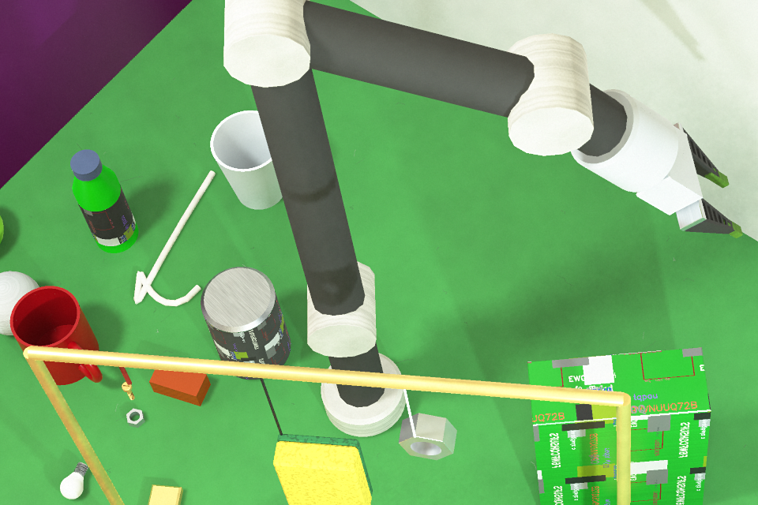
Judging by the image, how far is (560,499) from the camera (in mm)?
1782

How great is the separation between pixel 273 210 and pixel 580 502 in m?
0.479

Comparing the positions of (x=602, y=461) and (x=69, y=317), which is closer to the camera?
(x=602, y=461)

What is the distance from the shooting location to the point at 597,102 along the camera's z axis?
1.429 m

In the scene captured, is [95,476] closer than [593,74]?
Yes

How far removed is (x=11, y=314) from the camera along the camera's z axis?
75.03 inches

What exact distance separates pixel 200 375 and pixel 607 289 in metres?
0.423

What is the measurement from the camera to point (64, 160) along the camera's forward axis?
2.095 m

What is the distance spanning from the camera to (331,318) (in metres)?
1.701

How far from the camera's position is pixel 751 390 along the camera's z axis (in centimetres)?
186.2

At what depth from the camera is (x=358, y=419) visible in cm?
185.5

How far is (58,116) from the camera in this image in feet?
7.762

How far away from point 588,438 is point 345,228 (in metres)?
0.288

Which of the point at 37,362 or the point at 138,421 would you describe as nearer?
the point at 37,362

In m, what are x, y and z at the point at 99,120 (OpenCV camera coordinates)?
(-0.312, -0.147, 2.118)

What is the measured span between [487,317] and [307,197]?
0.451 metres

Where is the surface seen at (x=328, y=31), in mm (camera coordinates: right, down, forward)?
(-36, -159, 1362)
